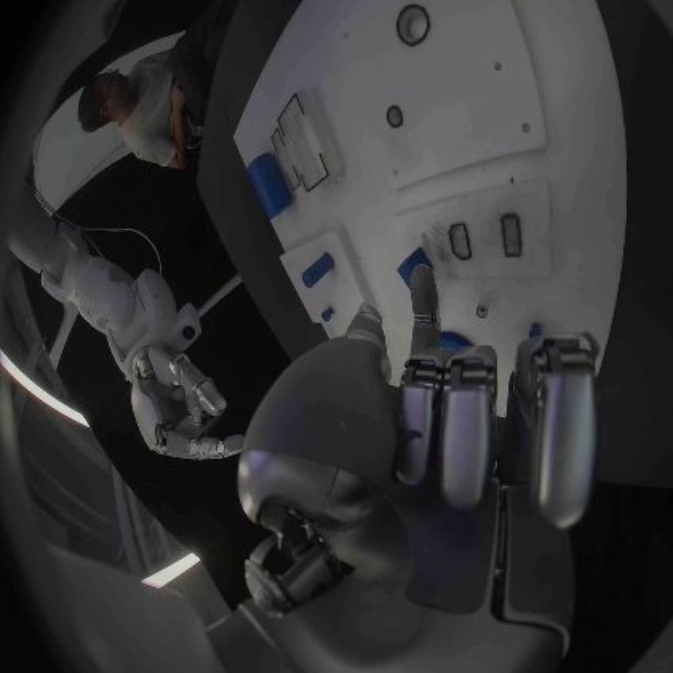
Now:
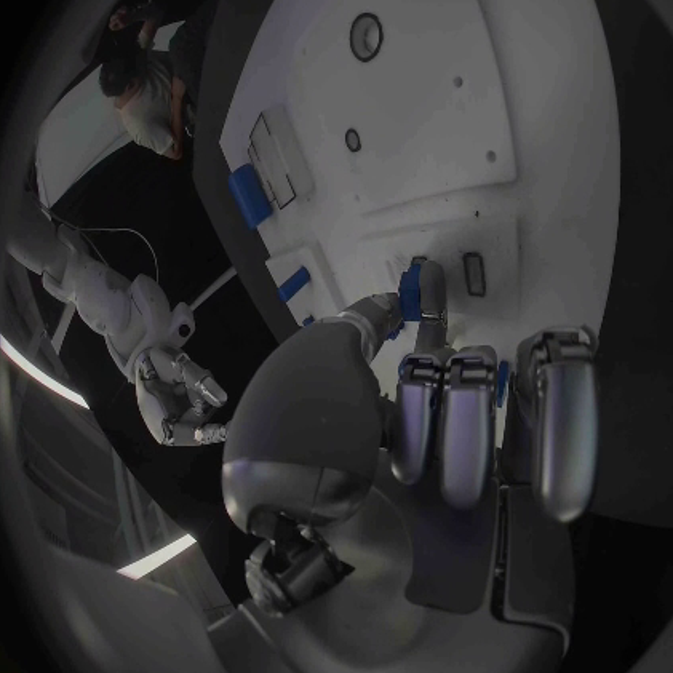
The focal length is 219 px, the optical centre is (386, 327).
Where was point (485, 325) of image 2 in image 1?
[518, 289]
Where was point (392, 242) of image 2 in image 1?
[430, 213]
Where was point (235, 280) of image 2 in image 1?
[240, 288]
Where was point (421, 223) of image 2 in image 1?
[458, 193]
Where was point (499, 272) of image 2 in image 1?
[534, 231]
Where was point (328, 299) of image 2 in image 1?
[352, 285]
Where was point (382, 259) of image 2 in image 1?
[418, 232]
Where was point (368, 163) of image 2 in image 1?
[410, 137]
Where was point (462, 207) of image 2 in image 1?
[498, 175]
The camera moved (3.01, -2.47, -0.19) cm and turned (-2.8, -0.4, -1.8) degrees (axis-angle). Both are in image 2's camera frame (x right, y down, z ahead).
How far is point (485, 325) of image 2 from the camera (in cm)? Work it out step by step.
Match in image 1: (518, 289)
Lens distortion: too large to triangulate
Estimated depth ≈ 14.0 cm
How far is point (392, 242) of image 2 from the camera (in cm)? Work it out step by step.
Match in image 1: (430, 213)
Lens distortion: too large to triangulate
Estimated depth ≈ 14.3 cm
